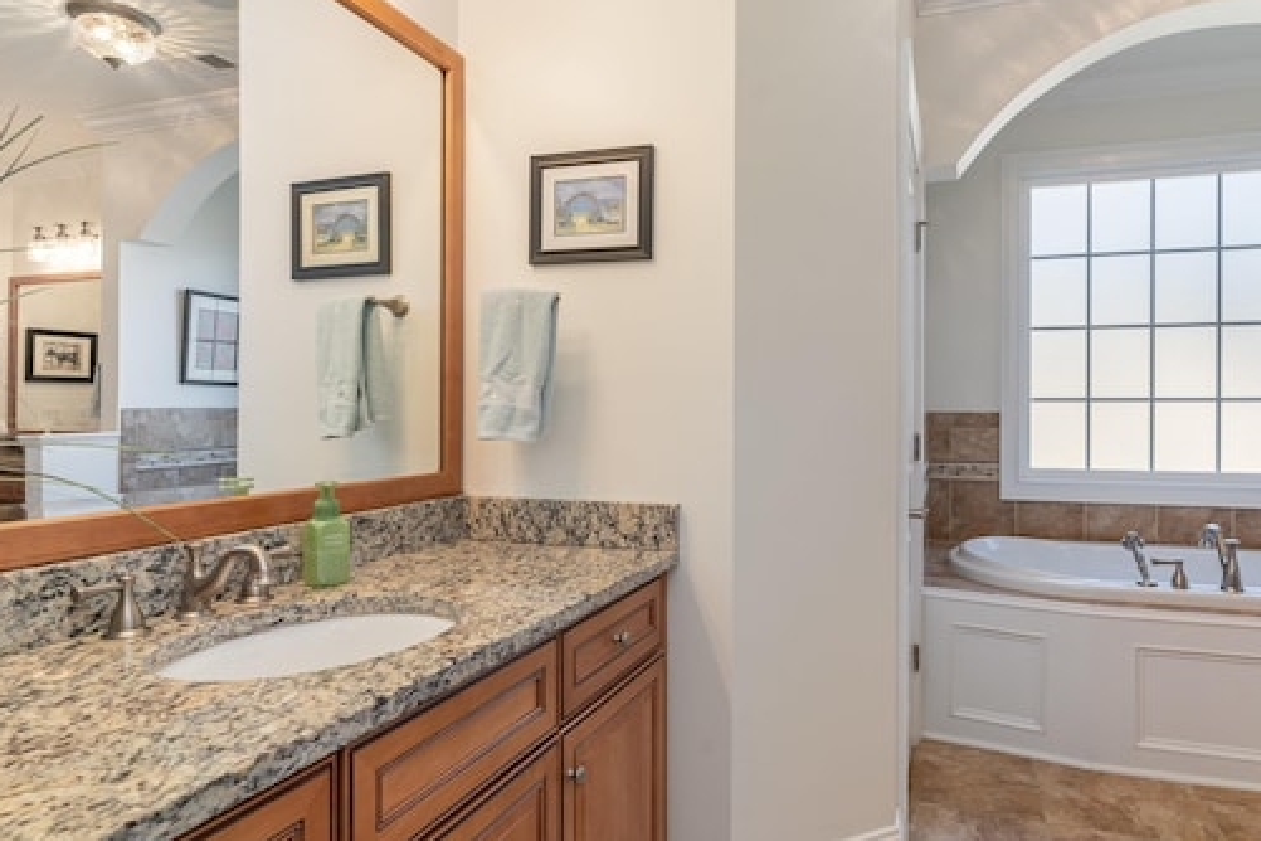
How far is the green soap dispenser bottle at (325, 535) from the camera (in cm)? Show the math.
Edges: (326, 483), (325, 587)
Actual size ≈ 19.3 cm
Size in the image = √((326 - 325)² + (587 - 483)²) = 104 px
Focal length ≈ 720 px
Depth = focal length · actual size / size in the image = 720 · 19.3 / 104 = 133.6 cm
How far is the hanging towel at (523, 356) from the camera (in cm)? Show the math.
Edges: (521, 288), (510, 441)
Actual size ≈ 34.3 cm
Size in the image = √((521 - 510)² + (441 - 288)²) = 153 px
Depth = focal length · actual size / size in the image = 720 · 34.3 / 153 = 161.4 cm
